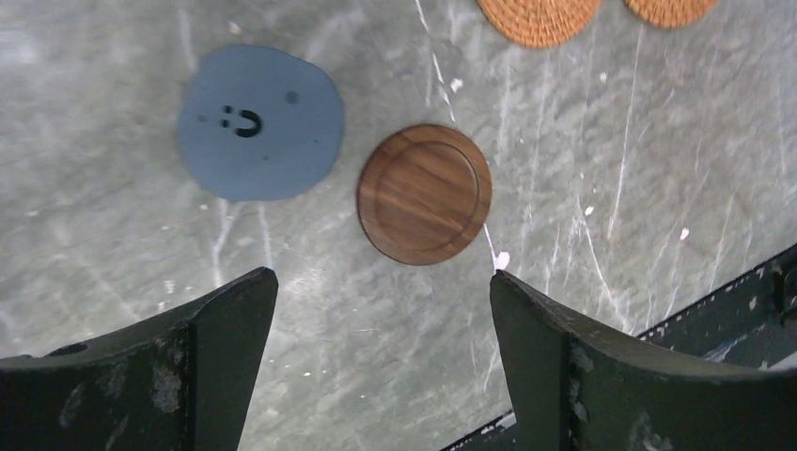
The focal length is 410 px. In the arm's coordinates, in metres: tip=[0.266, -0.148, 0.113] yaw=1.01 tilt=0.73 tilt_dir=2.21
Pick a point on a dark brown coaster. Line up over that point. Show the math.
Dark brown coaster: at (424, 190)
Spot straight below the gripper: (334, 221)
Error right in the image: about 0.056 m
Error up in the image: about 0.018 m
Image right, in the arm's axes = (cos(yaw), sin(yaw)) = (cos(1.01), sin(1.01)) = (0.532, 0.847)
Image up, in the arm's axes = (-sin(yaw), cos(yaw)) = (-0.847, 0.532)
Move = error right * image right + error up * image up = 0.056 * (0.532, 0.847) + 0.018 * (-0.847, 0.532) = (0.015, 0.057) m
New position = tip + move = (0.266, -0.148) + (0.015, 0.057) = (0.281, -0.091) m
Distance to move = sqrt(0.015^2 + 0.057^2) = 0.059 m
Lined up to begin with (within 0.02 m)? 0.059 >= 0.02, so no
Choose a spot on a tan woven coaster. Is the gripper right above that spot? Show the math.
Tan woven coaster: at (538, 23)
Spot straight below the gripper: (334, 221)
Error right in the image: about 0.128 m
Error up in the image: about 0.121 m
Image right, in the arm's axes = (cos(yaw), sin(yaw)) = (cos(1.01), sin(1.01)) = (0.532, 0.847)
Image up, in the arm's axes = (-sin(yaw), cos(yaw)) = (-0.847, 0.532)
Move = error right * image right + error up * image up = 0.128 * (0.532, 0.847) + 0.121 * (-0.847, 0.532) = (-0.034, 0.173) m
New position = tip + move = (0.266, -0.148) + (-0.034, 0.173) = (0.232, 0.025) m
Distance to move = sqrt((-0.034)^2 + 0.173^2) = 0.176 m
Lined up (within 0.02 m)? 0.176 >= 0.02, so no
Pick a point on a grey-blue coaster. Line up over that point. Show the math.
Grey-blue coaster: at (261, 115)
Spot straight below the gripper: (334, 221)
Error right in the image: about -0.038 m
Error up in the image: about 0.061 m
Image right, in the arm's axes = (cos(yaw), sin(yaw)) = (cos(1.01), sin(1.01)) = (0.532, 0.847)
Image up, in the arm's axes = (-sin(yaw), cos(yaw)) = (-0.847, 0.532)
Move = error right * image right + error up * image up = -0.038 * (0.532, 0.847) + 0.061 * (-0.847, 0.532) = (-0.072, 0.000) m
New position = tip + move = (0.266, -0.148) + (-0.072, 0.000) = (0.194, -0.148) m
Distance to move = sqrt((-0.072)^2 + 0.000^2) = 0.072 m
Lined up to begin with (within 0.02 m)? 0.072 >= 0.02, so no
